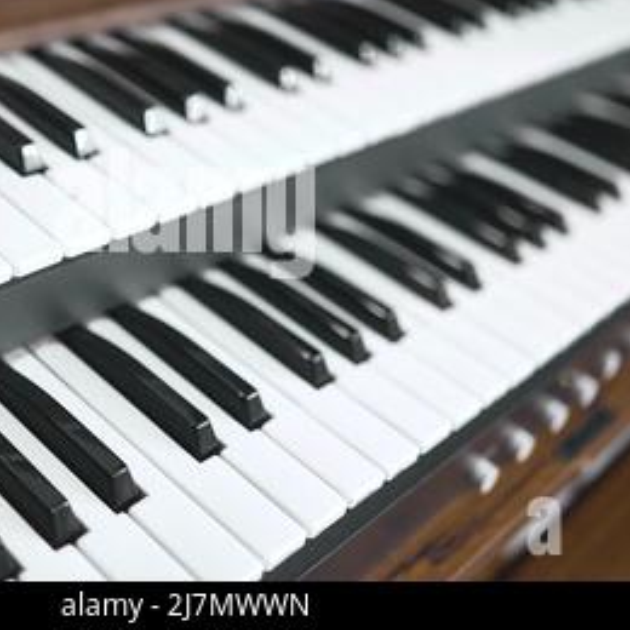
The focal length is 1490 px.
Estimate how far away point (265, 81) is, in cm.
61.1
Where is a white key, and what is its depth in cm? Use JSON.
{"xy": [182, 466], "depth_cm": 48.2}
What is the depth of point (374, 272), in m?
0.600
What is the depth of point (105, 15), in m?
0.619
